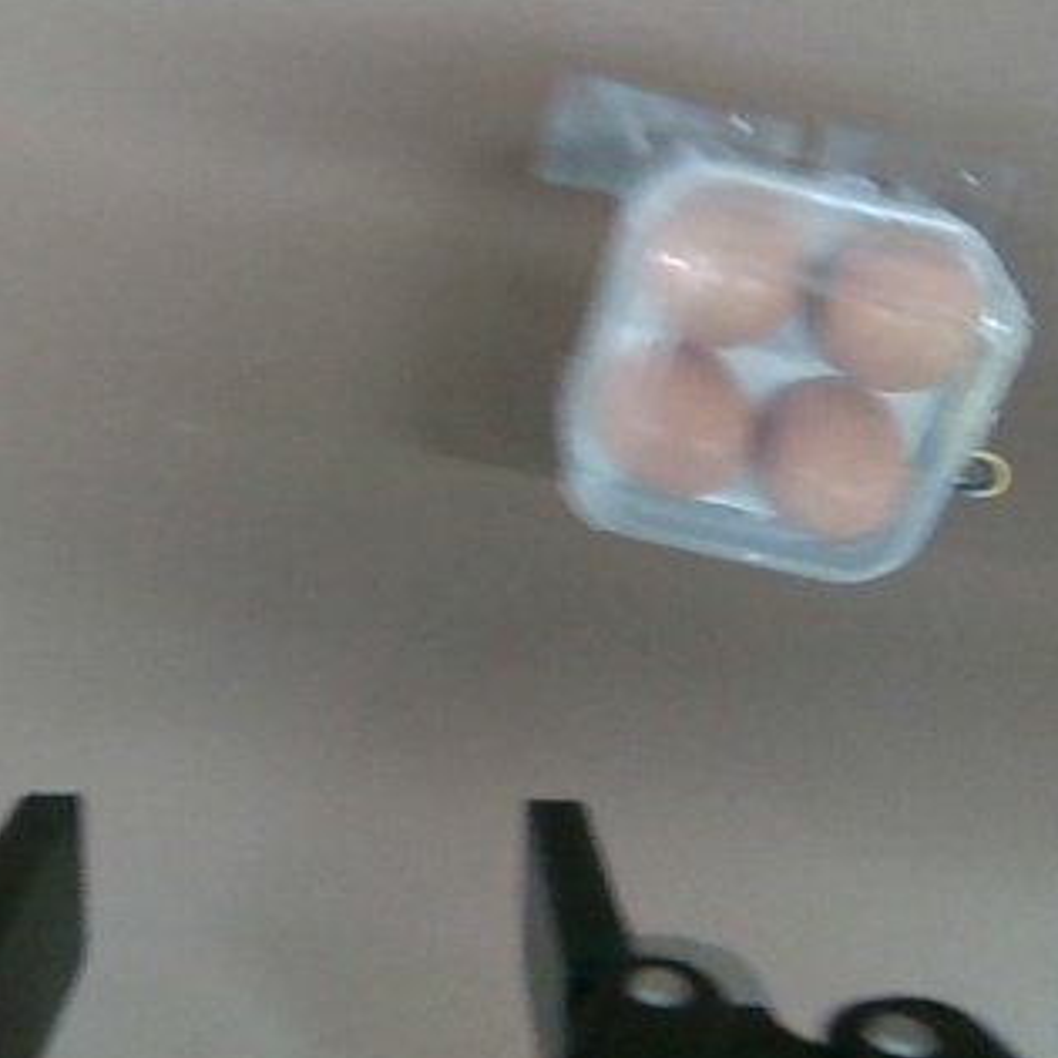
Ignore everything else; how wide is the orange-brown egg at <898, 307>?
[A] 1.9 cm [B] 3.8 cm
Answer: B
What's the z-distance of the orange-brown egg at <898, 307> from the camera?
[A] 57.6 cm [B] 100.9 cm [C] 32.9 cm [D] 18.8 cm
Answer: C
